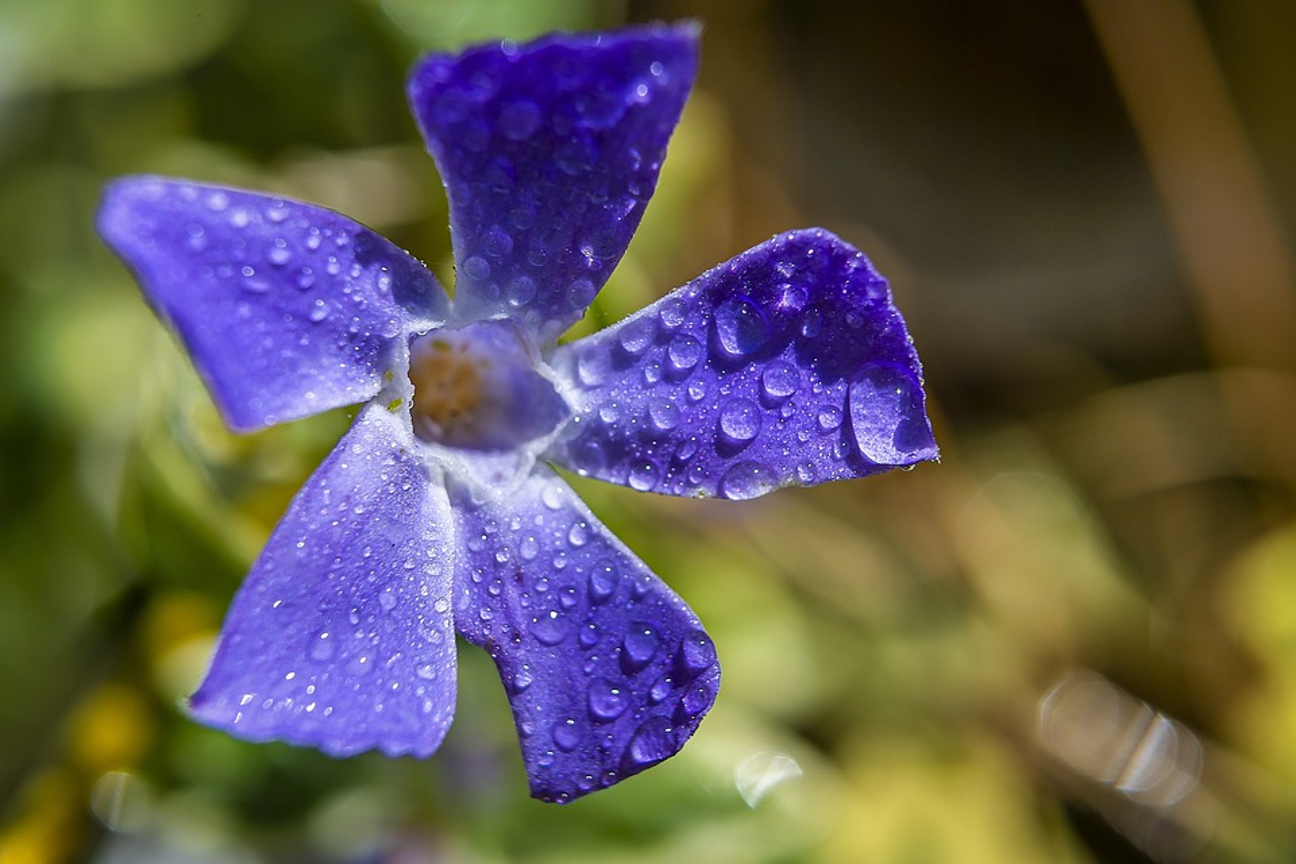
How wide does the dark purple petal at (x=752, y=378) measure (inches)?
0.4
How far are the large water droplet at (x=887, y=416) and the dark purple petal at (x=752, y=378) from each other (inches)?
0.3
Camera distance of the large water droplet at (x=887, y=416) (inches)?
3.5
